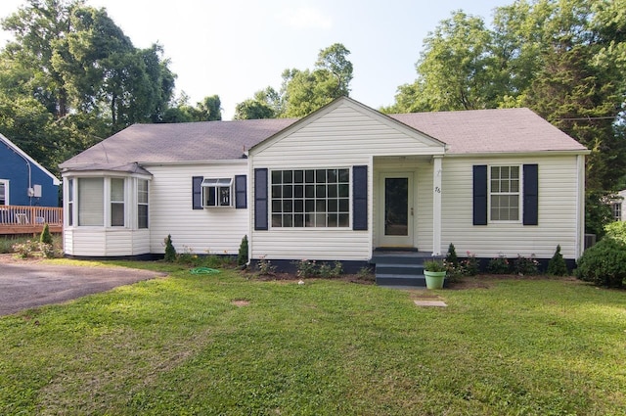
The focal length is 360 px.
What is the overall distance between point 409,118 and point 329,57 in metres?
21.8

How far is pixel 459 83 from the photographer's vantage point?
22156 millimetres

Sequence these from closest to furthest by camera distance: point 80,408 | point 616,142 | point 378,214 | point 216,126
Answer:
point 80,408 → point 378,214 → point 216,126 → point 616,142

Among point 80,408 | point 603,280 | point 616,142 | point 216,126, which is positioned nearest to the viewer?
point 80,408

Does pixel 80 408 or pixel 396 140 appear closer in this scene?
pixel 80 408

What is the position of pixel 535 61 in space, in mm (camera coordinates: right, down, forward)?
(13389, -8828, 21391)

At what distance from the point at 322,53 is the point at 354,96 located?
17.9 ft

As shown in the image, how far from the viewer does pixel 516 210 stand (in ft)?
29.8

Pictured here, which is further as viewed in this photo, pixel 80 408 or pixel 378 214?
pixel 378 214

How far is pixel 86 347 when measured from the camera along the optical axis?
3.81 m

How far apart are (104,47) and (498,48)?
2619cm

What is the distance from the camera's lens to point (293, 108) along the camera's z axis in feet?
97.5

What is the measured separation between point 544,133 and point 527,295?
520 cm

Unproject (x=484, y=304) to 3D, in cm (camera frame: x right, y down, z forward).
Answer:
(280, 158, 581)

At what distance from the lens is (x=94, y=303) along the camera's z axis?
547cm

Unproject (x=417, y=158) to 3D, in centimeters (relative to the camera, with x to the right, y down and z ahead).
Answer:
(263, -126, 898)

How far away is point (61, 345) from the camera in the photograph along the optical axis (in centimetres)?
387

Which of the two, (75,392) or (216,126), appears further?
(216,126)

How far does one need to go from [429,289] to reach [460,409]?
467 centimetres

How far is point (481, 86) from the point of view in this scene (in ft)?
71.9

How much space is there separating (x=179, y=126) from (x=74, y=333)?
10725mm

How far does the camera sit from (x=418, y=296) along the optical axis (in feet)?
21.6

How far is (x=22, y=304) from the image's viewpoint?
5434 mm
